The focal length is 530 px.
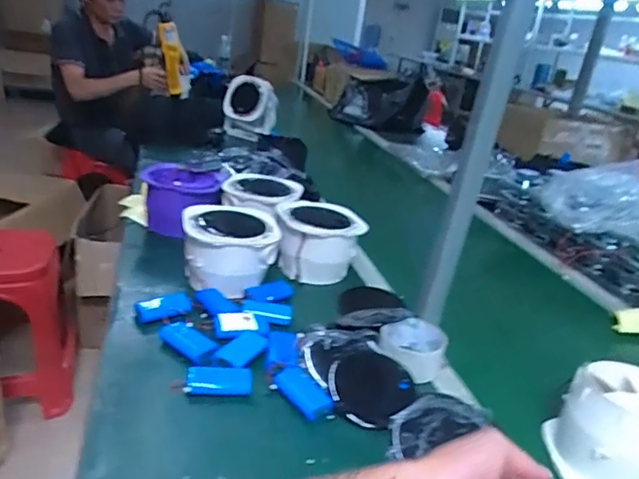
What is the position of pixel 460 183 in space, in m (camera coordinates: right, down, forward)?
(0.177, -0.071, 0.664)

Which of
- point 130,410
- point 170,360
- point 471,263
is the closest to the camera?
point 130,410

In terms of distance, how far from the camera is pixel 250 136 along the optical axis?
2.072 metres

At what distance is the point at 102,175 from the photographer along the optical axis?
2441 millimetres

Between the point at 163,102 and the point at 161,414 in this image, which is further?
the point at 163,102

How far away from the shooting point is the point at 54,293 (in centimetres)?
142.2

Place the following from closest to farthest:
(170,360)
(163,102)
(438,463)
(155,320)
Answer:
(438,463), (170,360), (155,320), (163,102)

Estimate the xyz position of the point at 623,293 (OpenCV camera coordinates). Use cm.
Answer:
(61.2, 10.9, 107.0)

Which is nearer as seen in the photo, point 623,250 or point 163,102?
point 623,250

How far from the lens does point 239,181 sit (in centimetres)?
102.8

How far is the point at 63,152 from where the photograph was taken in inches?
91.45

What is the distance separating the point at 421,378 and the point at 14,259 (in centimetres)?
116.7

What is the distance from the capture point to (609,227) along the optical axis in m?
1.056

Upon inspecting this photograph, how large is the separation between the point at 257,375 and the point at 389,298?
0.341 metres

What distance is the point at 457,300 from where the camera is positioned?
62.31 inches

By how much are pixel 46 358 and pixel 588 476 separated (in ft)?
4.483

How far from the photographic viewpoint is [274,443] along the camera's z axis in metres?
0.566

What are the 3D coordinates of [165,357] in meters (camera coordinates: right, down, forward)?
(-0.183, 0.141, 0.630)

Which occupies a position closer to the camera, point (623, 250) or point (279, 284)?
point (279, 284)

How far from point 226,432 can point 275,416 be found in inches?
2.19

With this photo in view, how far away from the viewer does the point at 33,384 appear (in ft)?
4.777

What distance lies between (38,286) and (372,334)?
106.5 centimetres

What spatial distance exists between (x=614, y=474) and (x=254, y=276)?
1.669ft
